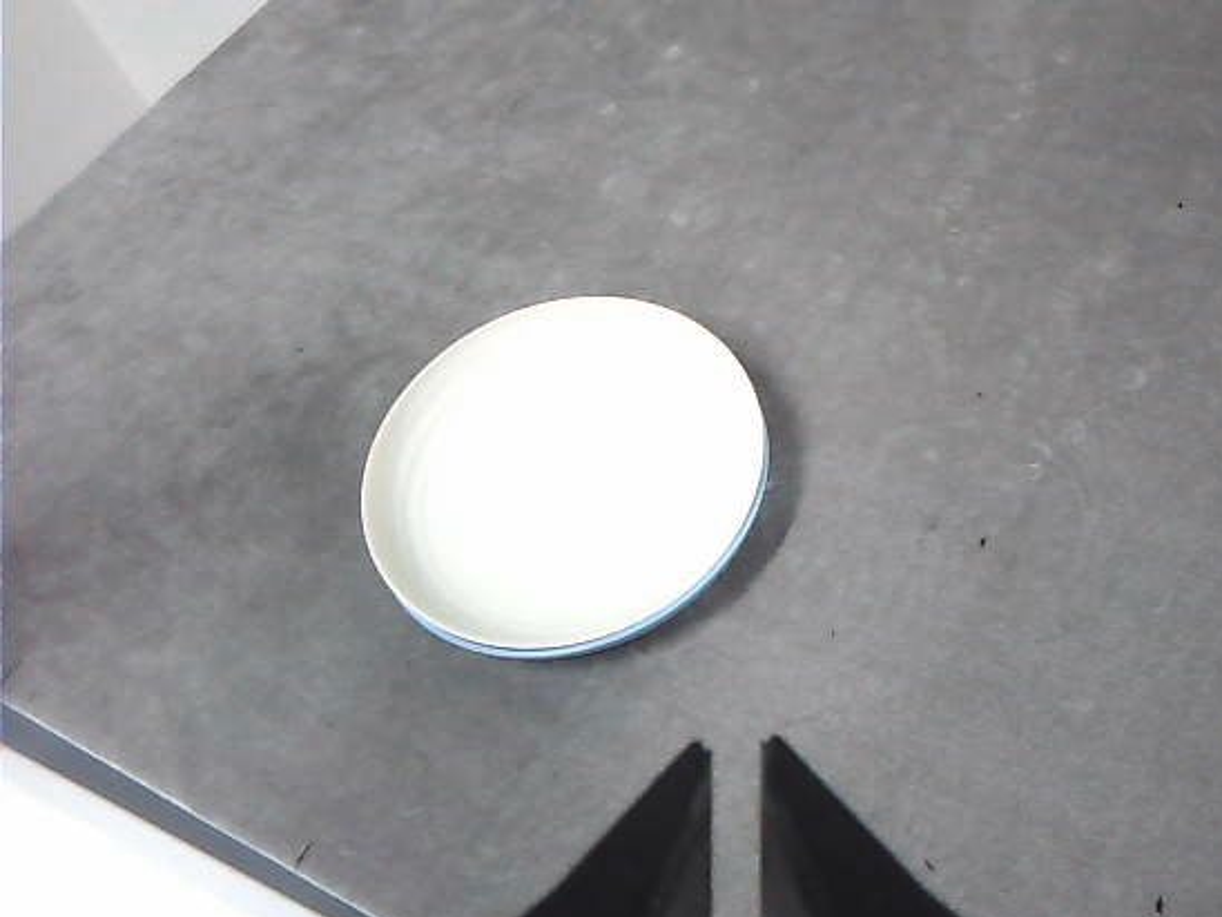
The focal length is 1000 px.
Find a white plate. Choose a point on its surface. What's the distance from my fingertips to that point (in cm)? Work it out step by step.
Where the fingertips would meet: at (739, 773), depth ≈ 12.3 cm
White plate: at (563, 480), depth ≈ 50.8 cm
Forward = object depth − fingertip depth = 50.8 − 12.3 = 38.5 cm
Right of the fingertips ≈ -8.6 cm
Down from the fingertips ≈ -5.6 cm
Total distance = √(forward² + right² + down²) = √(38.5² + (-8.6)² + (-5.6)²) = 39.8 cm
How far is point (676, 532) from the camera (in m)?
0.480
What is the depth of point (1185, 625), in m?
0.417
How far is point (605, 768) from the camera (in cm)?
43.3
